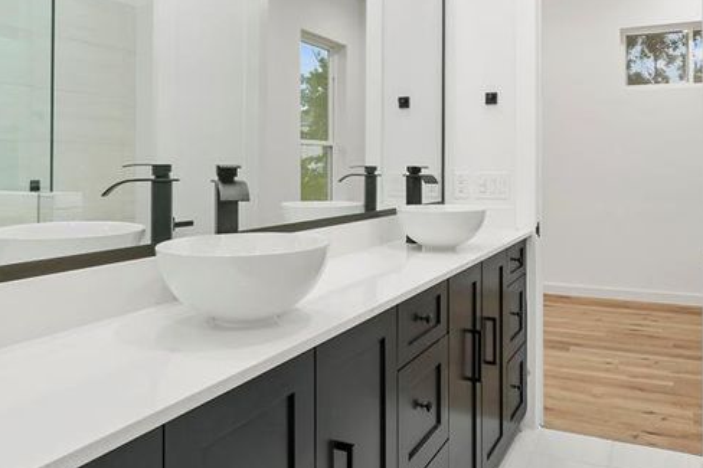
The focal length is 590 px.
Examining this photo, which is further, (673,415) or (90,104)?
(673,415)

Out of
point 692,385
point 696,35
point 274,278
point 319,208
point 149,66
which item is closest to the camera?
point 274,278

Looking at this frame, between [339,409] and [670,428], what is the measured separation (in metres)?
2.14

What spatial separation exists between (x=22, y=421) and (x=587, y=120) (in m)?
4.85

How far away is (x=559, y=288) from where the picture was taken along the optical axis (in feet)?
16.4

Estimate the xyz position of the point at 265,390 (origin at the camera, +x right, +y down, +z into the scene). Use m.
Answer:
(-0.12, 0.23, 0.92)

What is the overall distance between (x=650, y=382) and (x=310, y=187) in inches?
92.4

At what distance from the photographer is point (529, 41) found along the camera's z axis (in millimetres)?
2479

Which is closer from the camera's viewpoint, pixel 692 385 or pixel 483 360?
pixel 483 360

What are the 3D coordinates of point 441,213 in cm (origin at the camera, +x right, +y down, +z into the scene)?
(29, -7, 189)

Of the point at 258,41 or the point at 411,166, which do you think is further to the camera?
the point at 411,166

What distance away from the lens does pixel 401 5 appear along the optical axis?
228cm

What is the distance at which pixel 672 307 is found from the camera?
179 inches

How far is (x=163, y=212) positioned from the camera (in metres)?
1.27

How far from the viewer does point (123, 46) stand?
3.72 feet

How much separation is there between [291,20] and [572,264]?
155 inches

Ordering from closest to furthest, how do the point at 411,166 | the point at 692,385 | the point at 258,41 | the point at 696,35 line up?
the point at 258,41, the point at 411,166, the point at 692,385, the point at 696,35

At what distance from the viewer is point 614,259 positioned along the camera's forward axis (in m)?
4.78

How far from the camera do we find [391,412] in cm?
132

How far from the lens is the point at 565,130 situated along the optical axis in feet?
16.0

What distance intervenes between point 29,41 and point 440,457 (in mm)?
1363

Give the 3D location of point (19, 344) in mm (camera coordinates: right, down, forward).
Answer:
(-522, 169, 999)

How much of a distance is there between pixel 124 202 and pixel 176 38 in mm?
377
